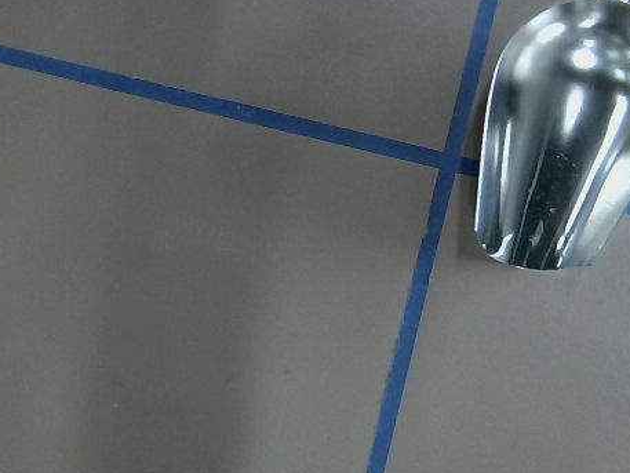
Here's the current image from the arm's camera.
The estimated depth of the metal scoop near (572, 133) from the camera is 34 centimeters.
In camera coordinates, pixel (574, 88) has a depth of 33 centimeters.
The estimated depth of pixel (433, 195) from the camera is 37 centimeters.
In camera coordinates, pixel (598, 374) has a depth of 37 centimeters.
In camera coordinates, pixel (320, 313) has a depth of 37 centimeters.
The camera is separated from pixel (219, 196) by 36 centimeters.
From the metal scoop near (572, 133) to pixel (219, 196) it is 20 centimeters.
